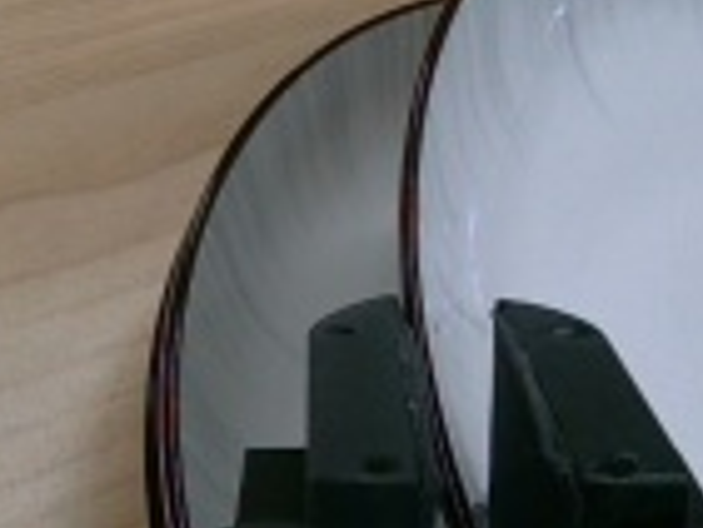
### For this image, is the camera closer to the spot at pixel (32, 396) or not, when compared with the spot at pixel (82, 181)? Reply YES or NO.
YES.

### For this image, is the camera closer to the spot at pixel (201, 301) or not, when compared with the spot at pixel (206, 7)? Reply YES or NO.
YES.

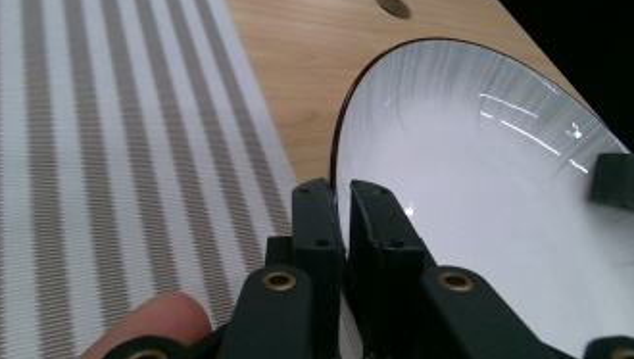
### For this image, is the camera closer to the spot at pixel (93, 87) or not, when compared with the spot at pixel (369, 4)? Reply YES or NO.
YES.

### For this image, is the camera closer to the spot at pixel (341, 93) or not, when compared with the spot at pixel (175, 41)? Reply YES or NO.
NO.

